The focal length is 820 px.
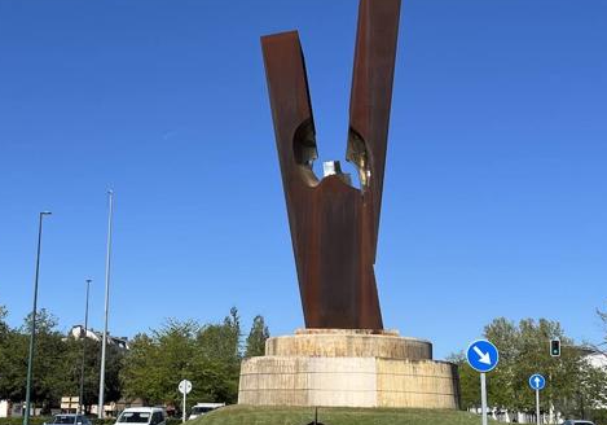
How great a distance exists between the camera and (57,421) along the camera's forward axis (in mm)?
38534

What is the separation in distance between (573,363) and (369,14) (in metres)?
49.9

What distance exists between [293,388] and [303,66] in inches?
422

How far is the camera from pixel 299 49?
27.8 meters

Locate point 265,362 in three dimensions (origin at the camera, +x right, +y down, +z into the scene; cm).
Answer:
(-117, 468, 2542)

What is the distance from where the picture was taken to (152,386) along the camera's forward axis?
195 feet

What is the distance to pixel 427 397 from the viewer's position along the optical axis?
25207 millimetres

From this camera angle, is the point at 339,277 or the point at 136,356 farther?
the point at 136,356

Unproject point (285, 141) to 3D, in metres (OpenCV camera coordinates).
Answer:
(-0.61, -2.39, 27.71)

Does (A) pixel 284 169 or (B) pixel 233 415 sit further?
(A) pixel 284 169

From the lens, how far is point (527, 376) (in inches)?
2711

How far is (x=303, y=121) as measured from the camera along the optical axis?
2756cm

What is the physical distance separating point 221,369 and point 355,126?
126ft

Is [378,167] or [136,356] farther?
[136,356]

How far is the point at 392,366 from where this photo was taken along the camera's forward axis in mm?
24731

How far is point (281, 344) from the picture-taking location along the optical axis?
86.6ft

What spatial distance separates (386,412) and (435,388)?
123 inches

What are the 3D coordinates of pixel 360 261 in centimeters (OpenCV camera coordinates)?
(186, 159, 2668)

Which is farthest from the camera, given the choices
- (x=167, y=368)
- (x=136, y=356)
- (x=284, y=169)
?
(x=136, y=356)

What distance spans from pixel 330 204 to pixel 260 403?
686 cm

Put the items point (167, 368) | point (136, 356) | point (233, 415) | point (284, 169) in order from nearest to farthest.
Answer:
point (233, 415) < point (284, 169) < point (167, 368) < point (136, 356)

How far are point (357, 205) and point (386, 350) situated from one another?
4.92m

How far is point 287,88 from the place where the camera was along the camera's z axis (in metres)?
27.7
